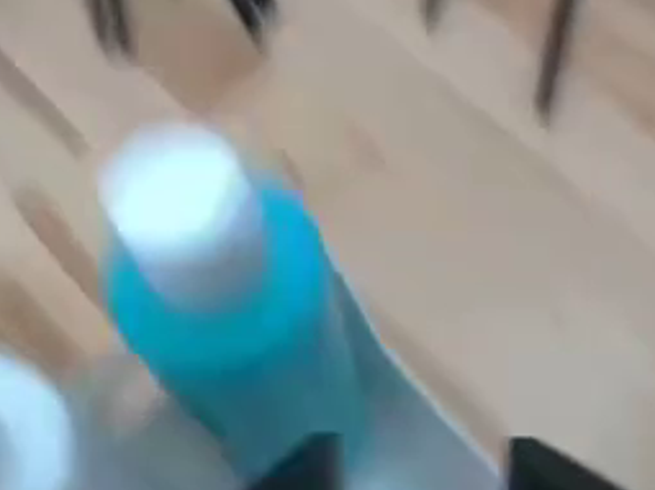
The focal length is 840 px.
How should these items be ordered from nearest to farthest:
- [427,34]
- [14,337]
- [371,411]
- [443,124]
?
[371,411] < [14,337] < [443,124] < [427,34]

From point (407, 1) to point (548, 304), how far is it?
0.168 metres

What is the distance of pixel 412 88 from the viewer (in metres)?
0.378

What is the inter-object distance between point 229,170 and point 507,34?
10.27 inches

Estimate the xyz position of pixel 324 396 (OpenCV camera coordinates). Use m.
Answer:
(-0.001, 0.039, 0.214)

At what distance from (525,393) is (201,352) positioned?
0.546 feet

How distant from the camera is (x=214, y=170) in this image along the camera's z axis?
0.159m

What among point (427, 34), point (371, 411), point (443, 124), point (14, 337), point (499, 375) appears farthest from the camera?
point (427, 34)

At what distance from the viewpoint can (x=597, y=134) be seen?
35.5 cm

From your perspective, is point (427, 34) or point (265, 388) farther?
point (427, 34)

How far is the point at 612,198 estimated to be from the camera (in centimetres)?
33.8

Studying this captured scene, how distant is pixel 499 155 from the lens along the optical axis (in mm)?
355

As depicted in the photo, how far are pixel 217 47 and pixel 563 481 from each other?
0.346m

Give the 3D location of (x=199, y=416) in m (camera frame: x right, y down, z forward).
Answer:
(-0.031, 0.042, 0.202)

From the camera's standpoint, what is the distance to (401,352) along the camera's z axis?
0.315m

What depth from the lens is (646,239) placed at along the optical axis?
0.327 meters

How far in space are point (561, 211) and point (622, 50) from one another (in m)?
0.089

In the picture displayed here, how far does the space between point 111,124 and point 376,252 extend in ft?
0.457

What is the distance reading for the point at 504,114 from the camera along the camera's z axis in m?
0.365

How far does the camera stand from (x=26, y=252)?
1.174 ft

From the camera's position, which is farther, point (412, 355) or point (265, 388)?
point (412, 355)

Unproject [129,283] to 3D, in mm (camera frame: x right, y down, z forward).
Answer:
(-41, 8, 175)

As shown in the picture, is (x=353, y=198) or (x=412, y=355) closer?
(x=412, y=355)
